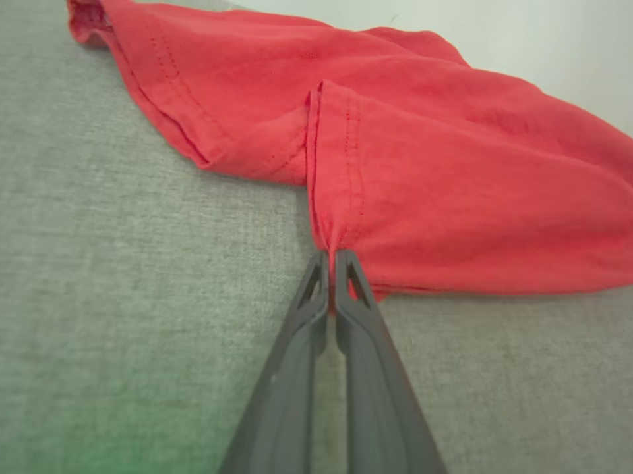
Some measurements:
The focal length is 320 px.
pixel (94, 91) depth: 0.137 metres
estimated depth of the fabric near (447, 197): 0.142 metres
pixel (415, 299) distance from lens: 0.123 metres
